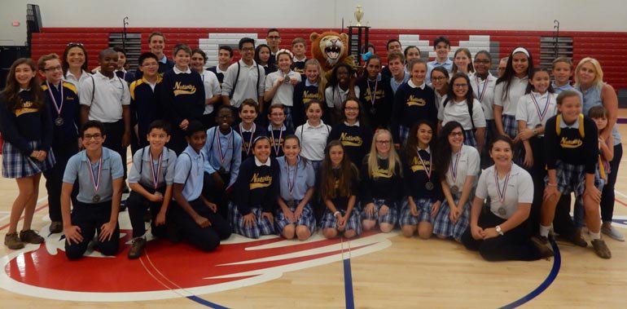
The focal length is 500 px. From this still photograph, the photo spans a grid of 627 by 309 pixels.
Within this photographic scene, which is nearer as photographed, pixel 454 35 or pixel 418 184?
pixel 418 184

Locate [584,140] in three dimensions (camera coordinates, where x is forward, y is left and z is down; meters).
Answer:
(3.45, -1.86, -0.10)

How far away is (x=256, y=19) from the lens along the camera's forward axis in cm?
1397

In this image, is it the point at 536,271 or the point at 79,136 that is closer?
the point at 536,271

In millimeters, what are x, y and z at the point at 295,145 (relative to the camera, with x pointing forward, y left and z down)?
(3971, 139, -71)

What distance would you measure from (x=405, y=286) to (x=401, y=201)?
46.3 inches

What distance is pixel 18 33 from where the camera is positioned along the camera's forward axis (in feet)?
46.9

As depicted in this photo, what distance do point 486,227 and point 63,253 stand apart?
3.10 metres

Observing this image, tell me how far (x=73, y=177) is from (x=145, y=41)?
36.5 feet

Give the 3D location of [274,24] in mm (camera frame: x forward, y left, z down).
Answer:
(14000, 1103, -3639)

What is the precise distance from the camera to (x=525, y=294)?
297 cm

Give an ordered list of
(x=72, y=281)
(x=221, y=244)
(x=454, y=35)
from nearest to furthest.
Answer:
(x=72, y=281), (x=221, y=244), (x=454, y=35)

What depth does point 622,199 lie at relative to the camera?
204 inches

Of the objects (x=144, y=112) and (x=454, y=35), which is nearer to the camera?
(x=144, y=112)

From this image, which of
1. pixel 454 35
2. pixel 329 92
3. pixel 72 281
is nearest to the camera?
pixel 72 281

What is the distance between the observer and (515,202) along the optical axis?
3547 millimetres

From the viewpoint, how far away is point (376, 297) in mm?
2924

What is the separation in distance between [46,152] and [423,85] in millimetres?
3034

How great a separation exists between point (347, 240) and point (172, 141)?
1731mm

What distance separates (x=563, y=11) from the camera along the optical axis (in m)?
13.7

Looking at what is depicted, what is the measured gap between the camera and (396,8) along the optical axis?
13.9m

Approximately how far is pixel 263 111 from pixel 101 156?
170 centimetres

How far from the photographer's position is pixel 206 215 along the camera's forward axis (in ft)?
12.8
